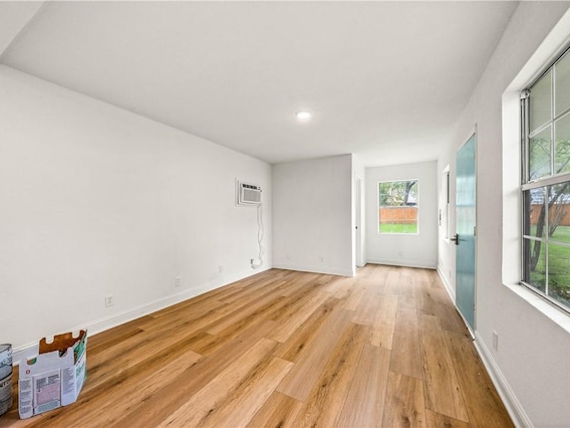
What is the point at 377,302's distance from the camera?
3.10m

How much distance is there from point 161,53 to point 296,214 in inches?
146

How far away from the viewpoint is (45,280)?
212 centimetres

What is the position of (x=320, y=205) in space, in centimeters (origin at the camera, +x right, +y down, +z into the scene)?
(78, -18, 479)

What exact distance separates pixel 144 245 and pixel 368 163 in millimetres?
4691

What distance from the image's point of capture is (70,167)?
7.47ft

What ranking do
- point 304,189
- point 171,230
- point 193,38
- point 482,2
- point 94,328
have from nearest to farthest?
1. point 482,2
2. point 193,38
3. point 94,328
4. point 171,230
5. point 304,189

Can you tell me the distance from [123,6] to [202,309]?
2.92 metres

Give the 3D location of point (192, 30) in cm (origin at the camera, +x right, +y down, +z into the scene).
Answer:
(-61, -122, 153)

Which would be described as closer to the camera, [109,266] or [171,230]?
[109,266]

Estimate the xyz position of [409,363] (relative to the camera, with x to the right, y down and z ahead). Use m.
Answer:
(1.03, 1.22, 1.82)

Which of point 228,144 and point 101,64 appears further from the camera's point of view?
point 228,144

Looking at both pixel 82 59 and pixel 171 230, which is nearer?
pixel 82 59

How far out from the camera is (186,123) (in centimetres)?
305

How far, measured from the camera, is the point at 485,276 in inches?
71.4

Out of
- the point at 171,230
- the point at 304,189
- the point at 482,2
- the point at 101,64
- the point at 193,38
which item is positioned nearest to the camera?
the point at 482,2

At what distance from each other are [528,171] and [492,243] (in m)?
0.56

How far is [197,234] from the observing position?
3.52m

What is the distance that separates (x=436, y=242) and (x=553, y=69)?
4.49 metres

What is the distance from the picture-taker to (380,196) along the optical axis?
18.5 feet

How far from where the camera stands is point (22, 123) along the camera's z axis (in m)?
2.02

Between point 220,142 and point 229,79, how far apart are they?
183 cm

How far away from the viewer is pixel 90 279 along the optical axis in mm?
2388
